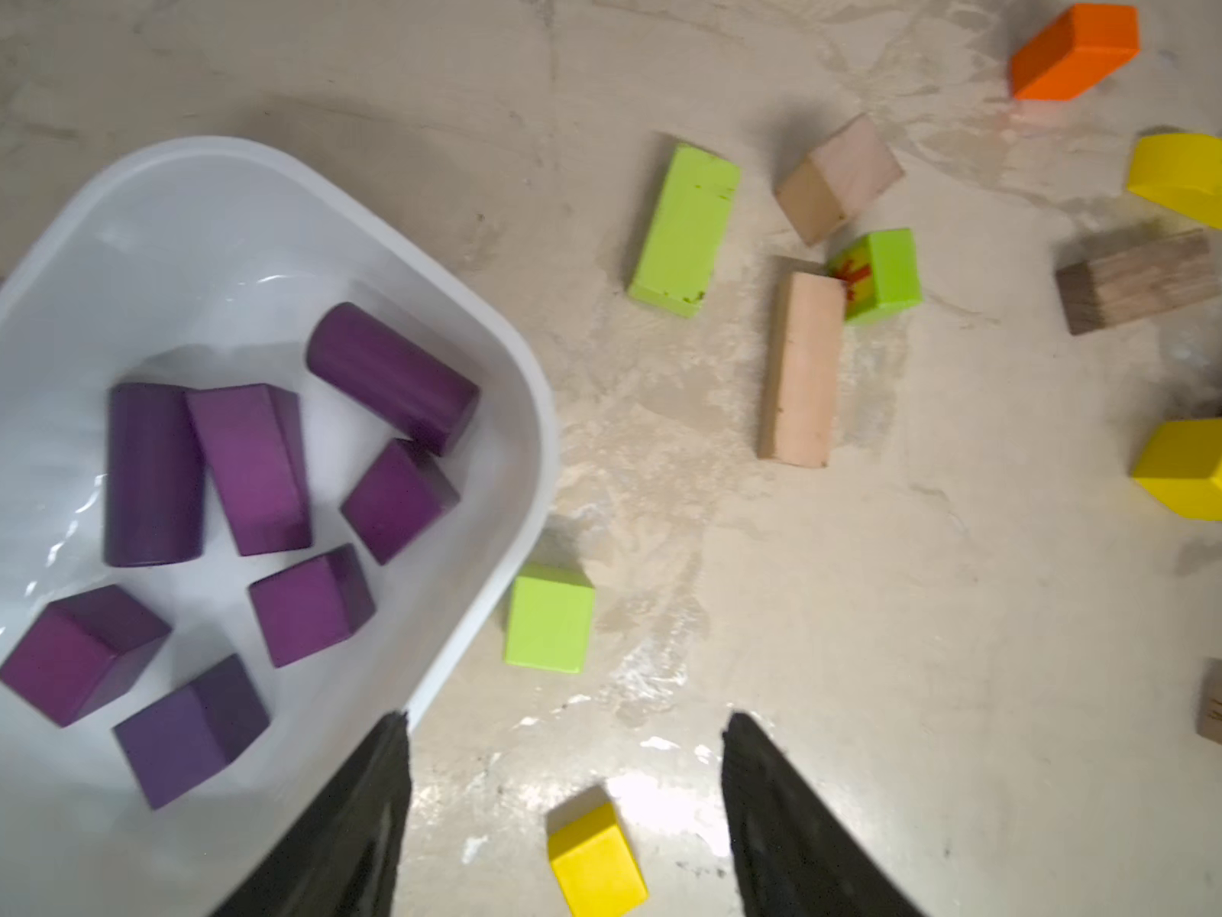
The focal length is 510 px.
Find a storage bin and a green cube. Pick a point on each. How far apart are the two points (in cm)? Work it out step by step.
Storage bin: pixel (175, 159), depth: about 14.7 cm
Green cube: pixel (547, 620), depth: about 18.3 cm
Difference across the image: about 17.1 cm
Depth difference = 18.3 - 14.7 = 3.6 cm
Straight-line distance = sqrt(difference across the image^2 + depth difference^2) = sqrt(17.1^2 + 3.6^2) = 17.5 cm
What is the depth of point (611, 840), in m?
0.20
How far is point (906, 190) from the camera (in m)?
0.23
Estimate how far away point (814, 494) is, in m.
0.22
